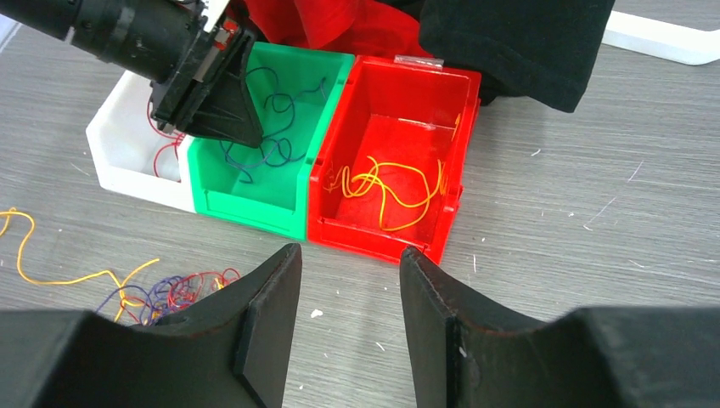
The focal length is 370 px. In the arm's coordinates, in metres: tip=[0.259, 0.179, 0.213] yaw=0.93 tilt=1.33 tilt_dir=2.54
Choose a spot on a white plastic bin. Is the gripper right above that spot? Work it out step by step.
White plastic bin: pixel (126, 144)
Going straight down, the gripper lands at: (384, 326)
Error right in the picture ≈ -0.271 m
Error up in the picture ≈ 0.188 m
Picture right, in the arm's axes = (cos(yaw), sin(yaw)) = (cos(0.93), sin(0.93)) = (0.598, 0.802)
Picture up, in the arm's axes = (-sin(yaw), cos(yaw)) = (-0.802, 0.598)
Move = error right × picture right + error up × picture up = -0.271 × (0.598, 0.802) + 0.188 × (-0.802, 0.598) = (-0.313, -0.105) m
Goal = tip + move = (0.259, 0.179) + (-0.313, -0.105) = (-0.054, 0.074) m
Distance to move = √((-0.313)² + (-0.105)²) = 0.330 m
Lined up (within 0.02 m)? 0.330 ≥ 0.02, so no
